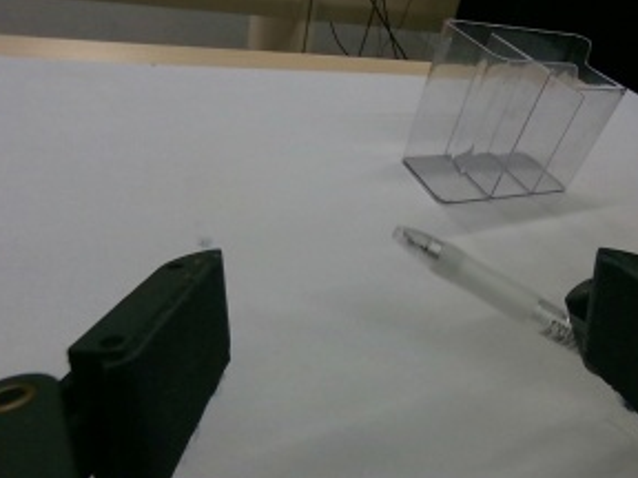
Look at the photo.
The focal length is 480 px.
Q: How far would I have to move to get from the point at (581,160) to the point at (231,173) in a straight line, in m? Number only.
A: 0.252
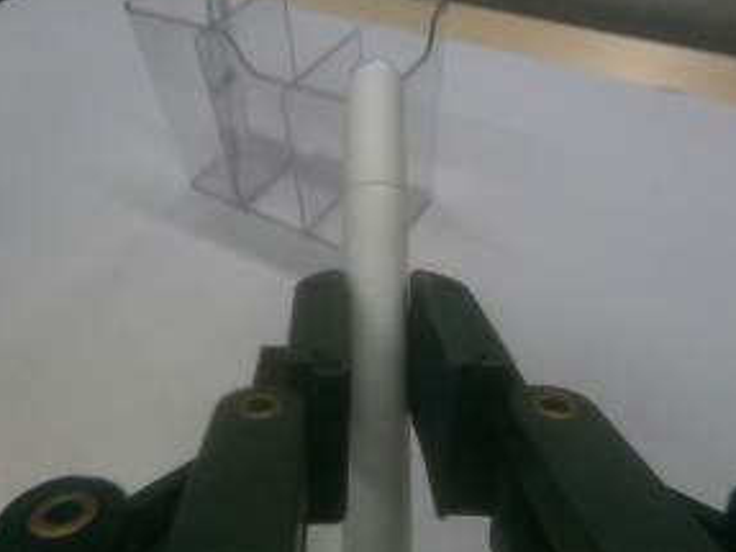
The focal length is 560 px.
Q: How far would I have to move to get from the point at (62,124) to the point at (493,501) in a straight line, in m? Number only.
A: 0.382
